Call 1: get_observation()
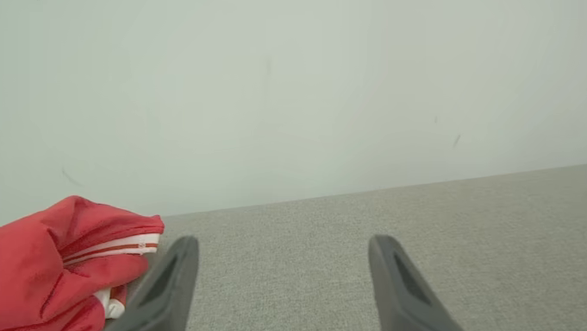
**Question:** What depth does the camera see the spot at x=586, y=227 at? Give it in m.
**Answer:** 0.347 m

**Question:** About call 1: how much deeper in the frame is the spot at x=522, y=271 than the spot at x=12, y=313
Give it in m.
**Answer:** 0.068 m

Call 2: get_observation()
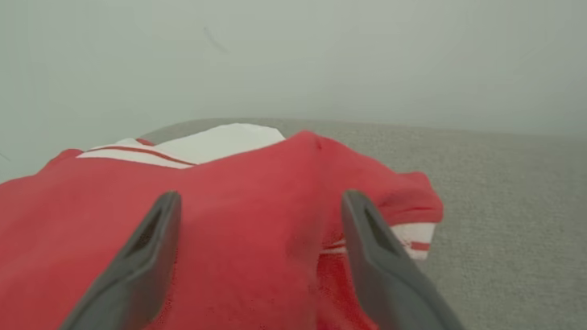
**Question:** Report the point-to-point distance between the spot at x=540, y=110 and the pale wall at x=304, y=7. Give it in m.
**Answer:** 0.266 m

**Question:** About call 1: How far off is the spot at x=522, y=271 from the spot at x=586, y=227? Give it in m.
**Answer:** 0.095 m

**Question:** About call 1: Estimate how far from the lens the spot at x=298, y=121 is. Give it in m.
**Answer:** 0.630 m

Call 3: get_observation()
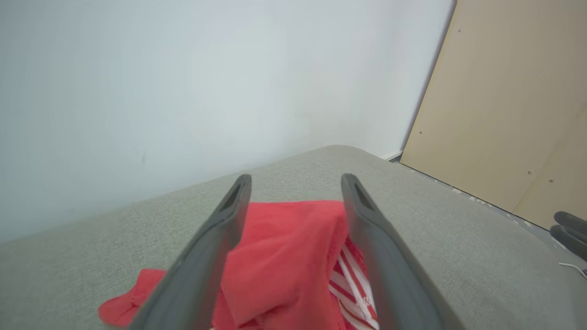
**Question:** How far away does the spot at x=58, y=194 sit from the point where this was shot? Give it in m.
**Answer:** 0.348 m

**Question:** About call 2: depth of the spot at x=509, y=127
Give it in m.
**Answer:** 0.437 m

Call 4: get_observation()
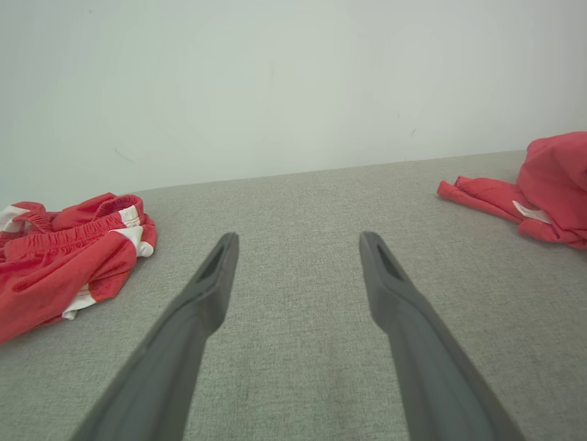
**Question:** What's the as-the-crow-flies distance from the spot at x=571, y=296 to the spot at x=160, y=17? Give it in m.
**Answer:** 0.652 m

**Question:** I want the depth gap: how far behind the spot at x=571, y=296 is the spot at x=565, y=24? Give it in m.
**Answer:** 0.311 m

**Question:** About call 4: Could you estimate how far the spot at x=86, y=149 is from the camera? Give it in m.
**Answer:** 0.588 m

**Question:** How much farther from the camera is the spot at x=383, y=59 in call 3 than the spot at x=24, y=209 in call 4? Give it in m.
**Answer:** 0.473 m

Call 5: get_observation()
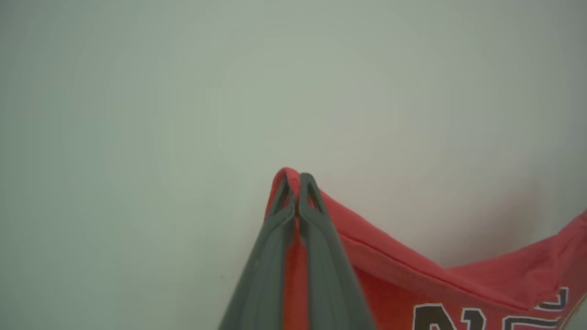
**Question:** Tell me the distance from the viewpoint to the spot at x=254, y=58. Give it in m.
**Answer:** 0.202 m

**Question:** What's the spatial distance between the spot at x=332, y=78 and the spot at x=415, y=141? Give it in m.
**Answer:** 0.136 m

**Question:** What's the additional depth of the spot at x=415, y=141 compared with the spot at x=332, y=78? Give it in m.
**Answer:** 0.059 m

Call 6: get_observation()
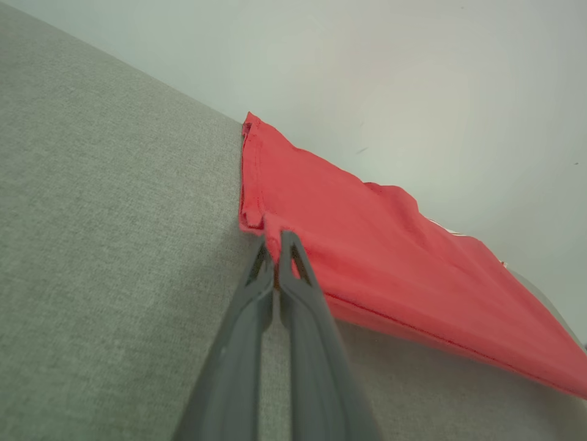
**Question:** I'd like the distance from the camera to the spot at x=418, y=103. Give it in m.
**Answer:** 0.503 m

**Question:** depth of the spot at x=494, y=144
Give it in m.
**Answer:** 0.556 m

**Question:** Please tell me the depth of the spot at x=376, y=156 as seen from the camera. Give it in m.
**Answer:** 0.557 m

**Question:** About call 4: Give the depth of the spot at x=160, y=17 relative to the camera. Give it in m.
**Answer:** 0.496 m

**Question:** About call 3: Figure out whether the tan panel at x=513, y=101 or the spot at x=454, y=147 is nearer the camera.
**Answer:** the tan panel at x=513, y=101

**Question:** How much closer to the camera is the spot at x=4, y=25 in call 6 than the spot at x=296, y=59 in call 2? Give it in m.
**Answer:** 0.215 m

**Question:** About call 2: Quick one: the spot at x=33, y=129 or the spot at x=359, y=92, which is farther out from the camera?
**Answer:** the spot at x=33, y=129

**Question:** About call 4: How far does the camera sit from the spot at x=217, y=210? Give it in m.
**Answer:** 0.367 m

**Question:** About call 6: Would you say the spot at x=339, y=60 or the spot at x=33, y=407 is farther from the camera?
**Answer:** the spot at x=339, y=60

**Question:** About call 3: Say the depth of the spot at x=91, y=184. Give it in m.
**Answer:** 0.377 m

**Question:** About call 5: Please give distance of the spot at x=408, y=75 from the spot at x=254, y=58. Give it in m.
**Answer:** 0.159 m

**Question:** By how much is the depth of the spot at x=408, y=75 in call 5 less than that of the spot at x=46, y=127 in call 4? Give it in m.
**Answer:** 0.334 m

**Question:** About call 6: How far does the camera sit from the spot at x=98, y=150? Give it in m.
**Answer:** 0.180 m

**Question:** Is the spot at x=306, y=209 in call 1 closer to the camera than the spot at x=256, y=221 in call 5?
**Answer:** no

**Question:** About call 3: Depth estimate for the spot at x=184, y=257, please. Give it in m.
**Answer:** 0.065 m

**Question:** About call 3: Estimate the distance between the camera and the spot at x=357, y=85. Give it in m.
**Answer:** 0.757 m

